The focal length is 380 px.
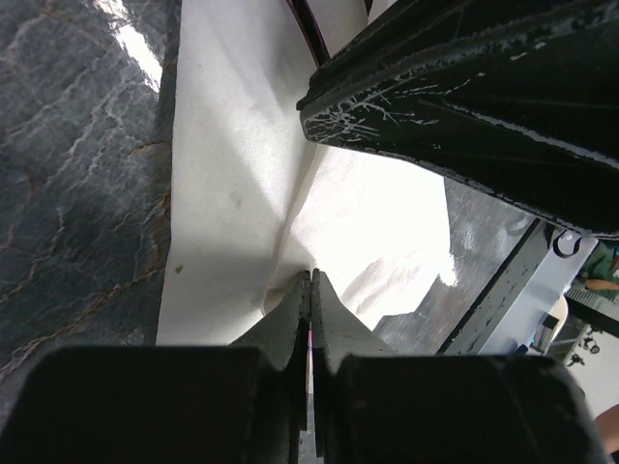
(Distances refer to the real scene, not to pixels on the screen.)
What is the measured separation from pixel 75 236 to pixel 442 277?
0.240 m

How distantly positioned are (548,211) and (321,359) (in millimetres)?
62

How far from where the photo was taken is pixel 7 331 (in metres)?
0.087

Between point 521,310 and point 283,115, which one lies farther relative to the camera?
point 521,310

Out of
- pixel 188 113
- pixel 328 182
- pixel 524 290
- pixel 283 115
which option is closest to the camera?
pixel 188 113

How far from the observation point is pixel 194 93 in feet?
0.307

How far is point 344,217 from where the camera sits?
0.154 m

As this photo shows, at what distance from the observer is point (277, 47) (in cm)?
10.4

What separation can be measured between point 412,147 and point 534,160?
0.026 metres

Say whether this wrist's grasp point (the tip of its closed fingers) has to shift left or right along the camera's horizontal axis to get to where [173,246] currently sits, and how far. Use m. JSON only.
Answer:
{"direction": "left", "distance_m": 0.039}

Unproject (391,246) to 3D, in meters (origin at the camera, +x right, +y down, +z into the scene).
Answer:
(0.038, 0.006, 0.187)

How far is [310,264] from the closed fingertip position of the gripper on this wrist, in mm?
7

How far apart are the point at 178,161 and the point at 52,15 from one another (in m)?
0.038

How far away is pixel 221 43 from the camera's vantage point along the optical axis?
0.304 feet

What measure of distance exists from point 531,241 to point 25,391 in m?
0.469

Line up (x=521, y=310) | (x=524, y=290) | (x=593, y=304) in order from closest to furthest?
(x=524, y=290) → (x=521, y=310) → (x=593, y=304)

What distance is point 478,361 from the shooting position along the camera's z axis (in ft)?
0.112

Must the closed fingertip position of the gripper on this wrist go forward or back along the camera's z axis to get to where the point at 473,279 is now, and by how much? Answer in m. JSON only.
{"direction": "forward", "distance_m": 0.183}

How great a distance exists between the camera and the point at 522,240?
40.8cm

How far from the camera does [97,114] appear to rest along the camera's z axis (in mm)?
81

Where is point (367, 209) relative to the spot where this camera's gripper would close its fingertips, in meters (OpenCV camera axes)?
(0.024, -0.029, 0.012)

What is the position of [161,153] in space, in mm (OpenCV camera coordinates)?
(-38, -20, 94)

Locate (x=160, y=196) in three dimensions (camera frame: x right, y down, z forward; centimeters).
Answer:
(-4.1, -1.0, 9.9)

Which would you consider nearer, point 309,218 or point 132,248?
point 132,248

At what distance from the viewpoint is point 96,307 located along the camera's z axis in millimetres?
100

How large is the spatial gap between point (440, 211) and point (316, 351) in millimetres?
150

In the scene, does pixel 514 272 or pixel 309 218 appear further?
pixel 514 272
